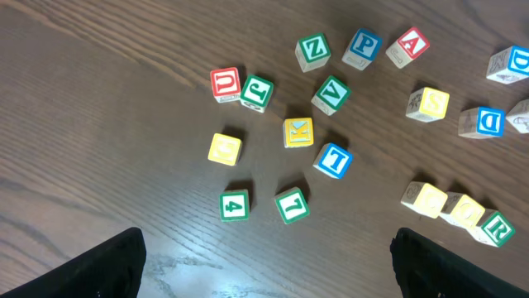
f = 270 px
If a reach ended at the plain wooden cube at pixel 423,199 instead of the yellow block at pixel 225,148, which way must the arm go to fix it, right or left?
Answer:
left
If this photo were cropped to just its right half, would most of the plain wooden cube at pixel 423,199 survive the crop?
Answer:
yes
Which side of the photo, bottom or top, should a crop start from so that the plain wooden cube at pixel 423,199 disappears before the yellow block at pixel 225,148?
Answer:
bottom
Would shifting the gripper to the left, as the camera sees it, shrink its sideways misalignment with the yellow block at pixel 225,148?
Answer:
yes
